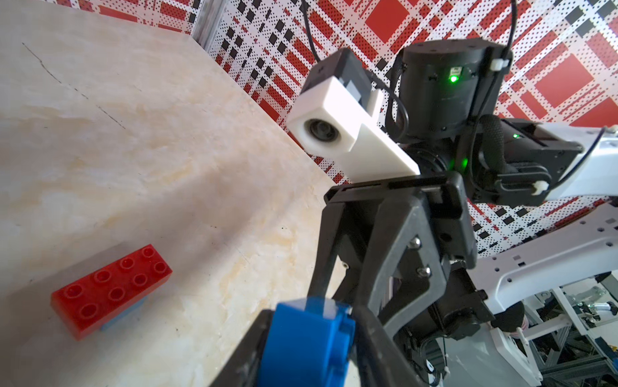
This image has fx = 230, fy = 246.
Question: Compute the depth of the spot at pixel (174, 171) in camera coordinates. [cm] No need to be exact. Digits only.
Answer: 31

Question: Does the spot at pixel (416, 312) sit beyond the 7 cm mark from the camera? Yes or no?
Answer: yes

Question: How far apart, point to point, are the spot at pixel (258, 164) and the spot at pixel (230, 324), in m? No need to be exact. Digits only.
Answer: 0.27

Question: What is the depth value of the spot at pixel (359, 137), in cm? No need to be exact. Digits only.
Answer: 13

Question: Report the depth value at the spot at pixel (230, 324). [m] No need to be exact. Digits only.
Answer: 0.24

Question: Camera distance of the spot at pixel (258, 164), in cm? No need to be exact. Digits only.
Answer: 44

